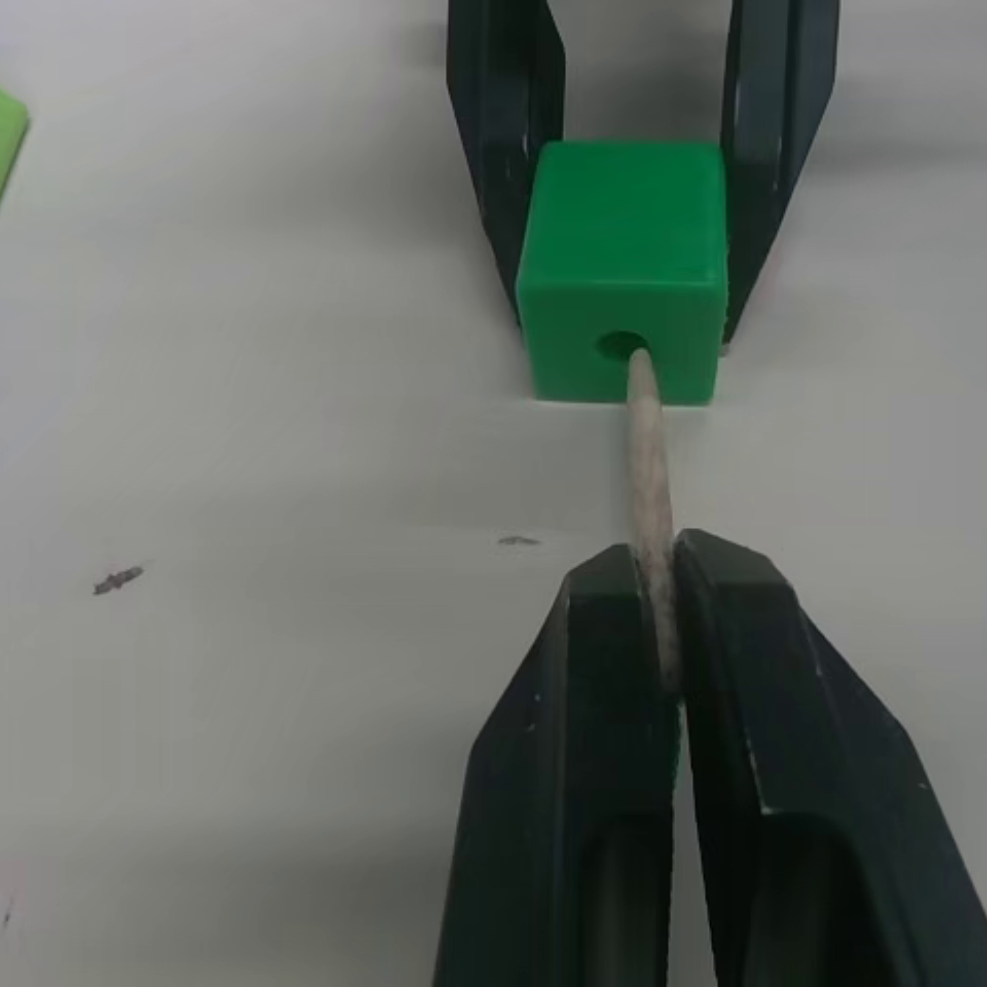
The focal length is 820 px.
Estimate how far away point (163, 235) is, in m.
0.152
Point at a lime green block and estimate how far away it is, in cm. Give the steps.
Location: (624, 251)
Edges: (619, 400), (625, 143)
Size in pixels = √((625 - 619)² + (400 - 143)²) = 257 px
Actual size ≈ 3.7 cm
Distance from the camera = focal length × actual size / size in pixels = 820 × 3.7 / 257 = 11.8 cm
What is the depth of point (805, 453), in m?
0.122
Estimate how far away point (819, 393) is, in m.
0.127
